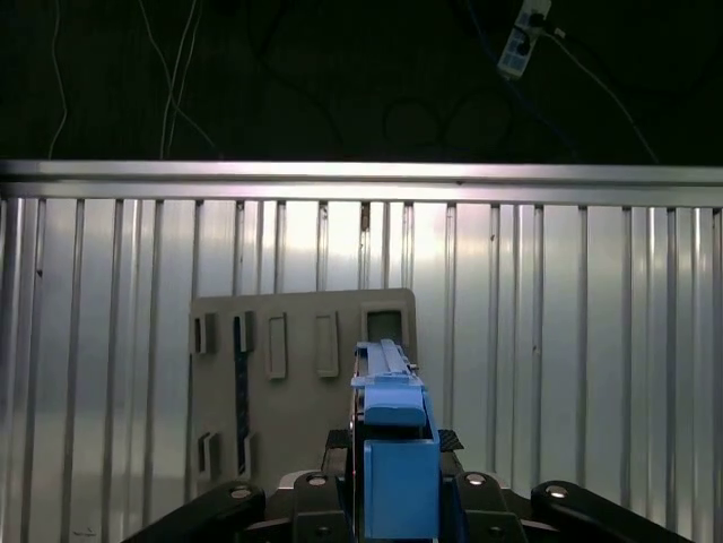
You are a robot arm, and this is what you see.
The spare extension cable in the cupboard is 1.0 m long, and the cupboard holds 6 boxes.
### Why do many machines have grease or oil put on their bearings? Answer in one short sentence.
It reduces friction and wear between the moving parts.

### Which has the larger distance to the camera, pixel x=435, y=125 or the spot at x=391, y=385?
Pixel x=435, y=125 is the farther one.

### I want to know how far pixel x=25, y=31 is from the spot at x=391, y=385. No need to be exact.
It comes to 1.8 metres.

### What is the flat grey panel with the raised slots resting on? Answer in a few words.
The ribbed metal surface

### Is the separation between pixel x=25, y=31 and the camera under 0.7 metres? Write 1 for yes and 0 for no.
0

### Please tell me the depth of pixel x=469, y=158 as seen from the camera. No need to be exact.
Depth: 1.2 metres.

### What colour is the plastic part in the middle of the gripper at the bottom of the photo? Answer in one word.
Blue

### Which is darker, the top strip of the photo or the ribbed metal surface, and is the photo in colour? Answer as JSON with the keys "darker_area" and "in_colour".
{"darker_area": "top strip", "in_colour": true}

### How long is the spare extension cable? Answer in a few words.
1.0 m

